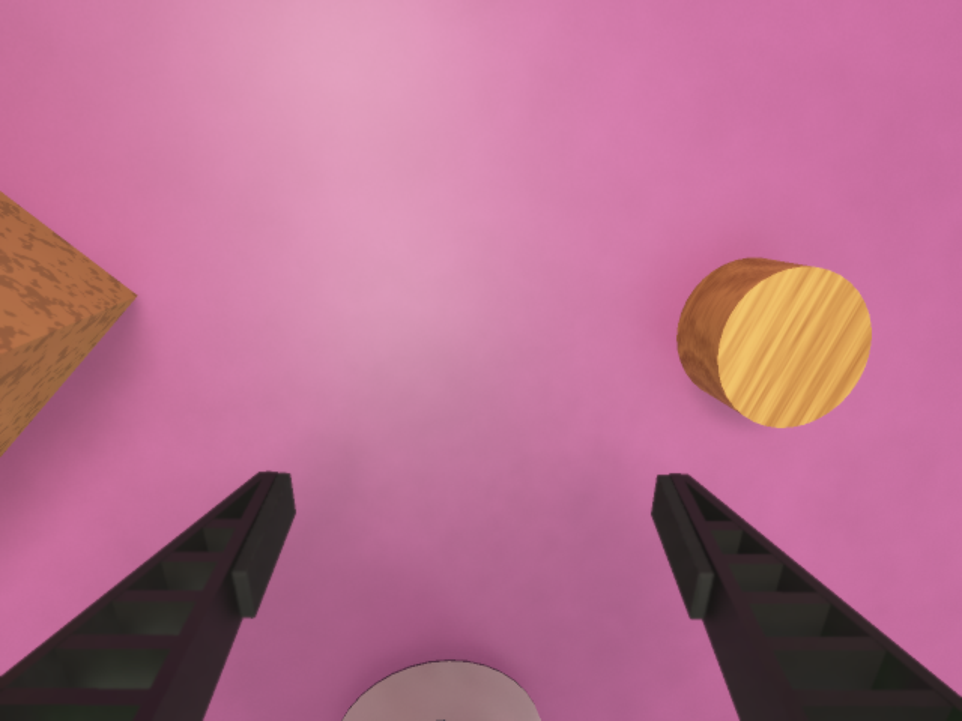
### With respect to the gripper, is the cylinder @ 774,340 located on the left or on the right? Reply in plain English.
Compared with the jaws, the cylinder @ 774,340 is off to the right.

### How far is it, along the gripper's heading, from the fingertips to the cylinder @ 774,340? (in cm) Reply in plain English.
The gripper's remaining advance to be level with the cylinder @ 774,340 is 6.6 cm.

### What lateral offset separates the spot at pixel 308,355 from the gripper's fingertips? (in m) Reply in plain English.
Laterally, the spot at pixel 308,355 lies away from the gripper tips by 0.049 m left.

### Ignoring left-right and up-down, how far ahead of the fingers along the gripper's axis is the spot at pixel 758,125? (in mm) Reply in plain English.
The approach depth from the fingertips to the spot at pixel 758,125 is about 103 mm.

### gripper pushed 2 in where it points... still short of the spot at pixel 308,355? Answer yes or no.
Yes.

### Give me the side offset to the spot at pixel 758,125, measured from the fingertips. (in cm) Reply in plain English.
Measured sideways from the fingers, the position of the spot at pixel 758,125 is 8.5 cm right.

